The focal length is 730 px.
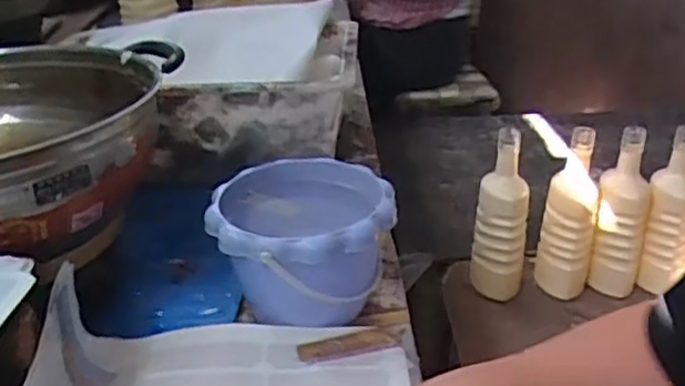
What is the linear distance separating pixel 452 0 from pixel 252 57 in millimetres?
1734

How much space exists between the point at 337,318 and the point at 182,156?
1.225 feet

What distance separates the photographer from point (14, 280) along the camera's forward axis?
0.482 m

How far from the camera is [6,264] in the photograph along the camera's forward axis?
501 millimetres

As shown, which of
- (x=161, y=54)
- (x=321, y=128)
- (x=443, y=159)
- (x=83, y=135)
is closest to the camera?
(x=83, y=135)

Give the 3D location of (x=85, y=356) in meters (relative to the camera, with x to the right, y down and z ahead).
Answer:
(-0.207, 0.132, 0.585)

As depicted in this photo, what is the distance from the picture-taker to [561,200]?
1091 millimetres

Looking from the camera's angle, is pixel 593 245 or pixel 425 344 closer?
pixel 593 245

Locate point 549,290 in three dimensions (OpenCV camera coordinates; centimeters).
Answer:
(33.2, 15.6, 116.3)

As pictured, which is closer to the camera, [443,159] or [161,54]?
[161,54]

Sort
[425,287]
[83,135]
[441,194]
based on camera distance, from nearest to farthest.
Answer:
[83,135] < [425,287] < [441,194]

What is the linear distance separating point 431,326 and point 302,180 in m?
0.705

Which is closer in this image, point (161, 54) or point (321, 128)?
point (161, 54)

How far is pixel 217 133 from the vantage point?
863mm

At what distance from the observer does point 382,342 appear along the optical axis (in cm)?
61.4

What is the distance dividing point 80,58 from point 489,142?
1.237 meters

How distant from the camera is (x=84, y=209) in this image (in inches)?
22.27

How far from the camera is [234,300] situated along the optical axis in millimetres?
673

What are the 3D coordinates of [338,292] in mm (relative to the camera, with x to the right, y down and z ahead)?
(-3, 80, 586)

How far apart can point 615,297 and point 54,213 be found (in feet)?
2.976

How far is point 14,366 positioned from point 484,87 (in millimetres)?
2338

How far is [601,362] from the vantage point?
1.132 ft

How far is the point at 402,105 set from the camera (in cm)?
251.0
